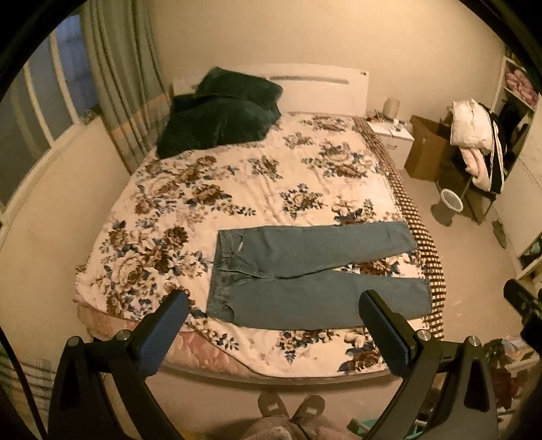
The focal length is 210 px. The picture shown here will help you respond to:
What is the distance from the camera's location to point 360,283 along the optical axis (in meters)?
0.720

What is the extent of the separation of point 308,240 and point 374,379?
0.928 m

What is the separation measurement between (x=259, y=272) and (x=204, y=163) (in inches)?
31.67

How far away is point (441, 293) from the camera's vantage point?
0.656m

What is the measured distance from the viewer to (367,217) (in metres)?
0.902

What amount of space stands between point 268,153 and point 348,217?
2.124 ft

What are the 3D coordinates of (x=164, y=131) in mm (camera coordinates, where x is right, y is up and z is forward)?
(-814, 746, 1295)

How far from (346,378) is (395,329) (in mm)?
745

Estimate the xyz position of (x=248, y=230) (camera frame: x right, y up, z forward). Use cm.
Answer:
(-10.2, -0.4, 87.9)

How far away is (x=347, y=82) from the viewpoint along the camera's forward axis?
4.728 feet

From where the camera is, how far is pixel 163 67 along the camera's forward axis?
1331 millimetres

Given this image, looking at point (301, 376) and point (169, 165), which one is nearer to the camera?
point (301, 376)

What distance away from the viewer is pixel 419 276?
2.310ft

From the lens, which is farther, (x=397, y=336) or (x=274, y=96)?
(x=274, y=96)

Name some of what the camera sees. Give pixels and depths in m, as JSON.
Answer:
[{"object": "floral bedspread", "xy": [236, 189], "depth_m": 1.041}, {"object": "dark green blanket", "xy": [220, 117], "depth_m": 1.247}]

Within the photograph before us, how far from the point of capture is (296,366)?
1.942 ft

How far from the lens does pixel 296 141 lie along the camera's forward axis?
1308 mm

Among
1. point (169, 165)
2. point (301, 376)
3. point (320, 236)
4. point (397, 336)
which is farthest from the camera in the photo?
point (169, 165)
